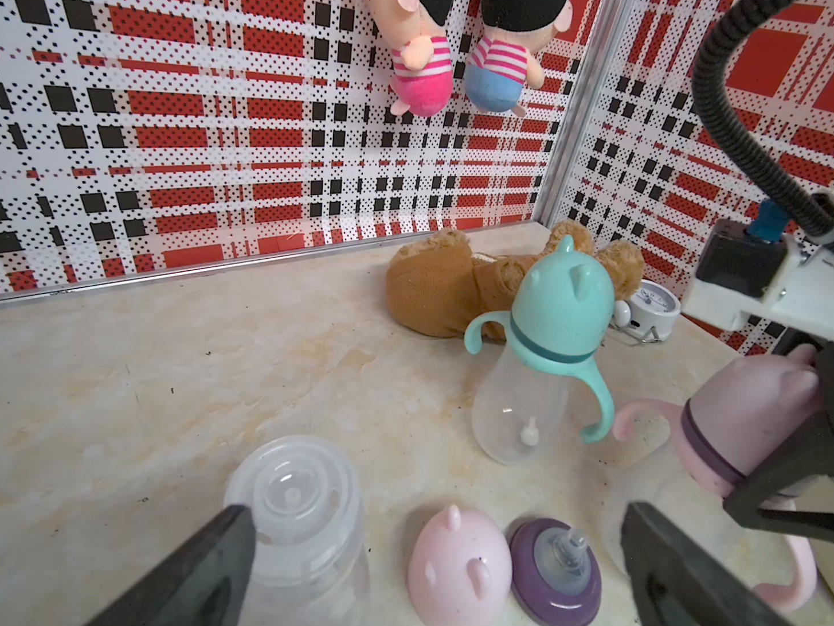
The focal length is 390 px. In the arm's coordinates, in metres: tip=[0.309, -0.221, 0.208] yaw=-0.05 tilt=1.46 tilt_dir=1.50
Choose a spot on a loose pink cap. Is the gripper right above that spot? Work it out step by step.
Loose pink cap: at (459, 574)
Where the gripper would land: below the picture
Error right in the picture: about 0.042 m
Error up in the picture: about 0.056 m
Picture right, in the arm's axes = (cos(yaw), sin(yaw)) = (cos(-0.05), sin(-0.05)) = (0.999, -0.050)
Picture up, in the arm's axes = (-sin(yaw), cos(yaw)) = (0.050, 0.999)
Move = error right * picture right + error up * picture up = 0.042 * (0.999, -0.050) + 0.056 * (0.050, 0.999) = (0.045, 0.054) m
New position = tip + move = (0.309, -0.221) + (0.045, 0.054) = (0.354, -0.167) m
Length of the move = sqrt(0.045^2 + 0.054^2) = 0.070 m
Lined up (within 0.02 m)? 0.070 >= 0.02, so no
